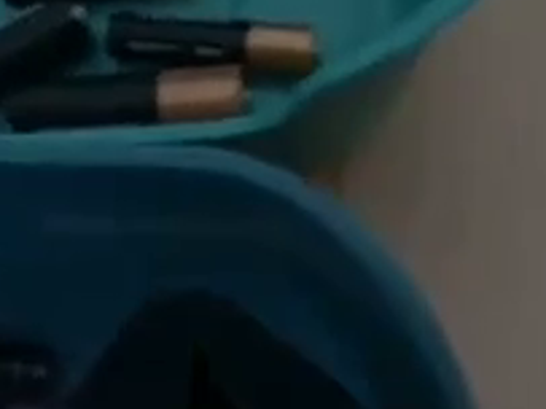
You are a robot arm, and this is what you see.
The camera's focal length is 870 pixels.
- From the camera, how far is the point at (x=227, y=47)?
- ~0.180 meters.
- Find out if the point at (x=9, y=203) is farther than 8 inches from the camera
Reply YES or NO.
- NO.
